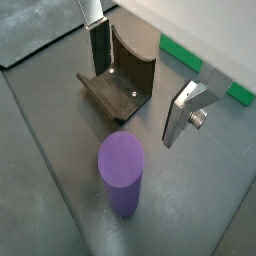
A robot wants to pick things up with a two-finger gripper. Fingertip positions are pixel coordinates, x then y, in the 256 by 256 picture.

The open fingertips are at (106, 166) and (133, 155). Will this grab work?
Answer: No

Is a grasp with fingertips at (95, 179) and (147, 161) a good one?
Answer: Yes

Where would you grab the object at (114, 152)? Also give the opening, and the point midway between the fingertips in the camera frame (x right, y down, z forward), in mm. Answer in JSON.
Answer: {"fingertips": [[93, 177], [150, 167]], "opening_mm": 70, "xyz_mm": [-4, 41, 192]}

